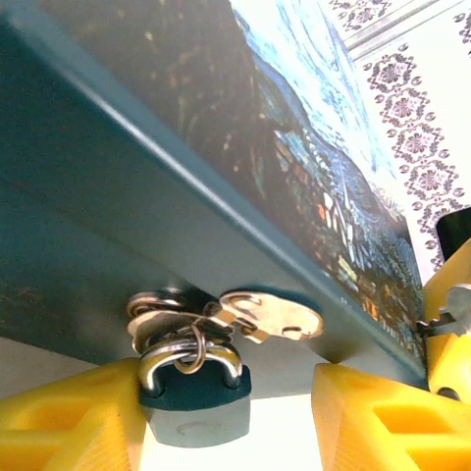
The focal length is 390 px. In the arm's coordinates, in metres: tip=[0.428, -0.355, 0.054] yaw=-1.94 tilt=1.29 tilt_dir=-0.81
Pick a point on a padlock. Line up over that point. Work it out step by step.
Padlock: at (198, 409)
Where the gripper would land: (231, 379)
Error right in the image ≈ -0.012 m
Error up in the image ≈ -0.009 m
Image right, in the arm's axes = (cos(yaw), sin(yaw)) = (cos(-1.94), sin(-1.94)) = (-0.361, -0.933)
Image up, in the arm's axes = (-sin(yaw), cos(yaw)) = (0.933, -0.361)
Move = error right × image right + error up × image up = -0.012 × (-0.361, -0.933) + (-0.009) × (0.933, -0.361) = (-0.004, 0.014) m
Goal = tip + move = (0.428, -0.355) + (-0.004, 0.014) = (0.424, -0.341) m
Length of the move = √((-0.004)² + 0.014²) = 0.015 m
Lined up before the move (within 0.02 m)? 0.015 < 0.02, so yes
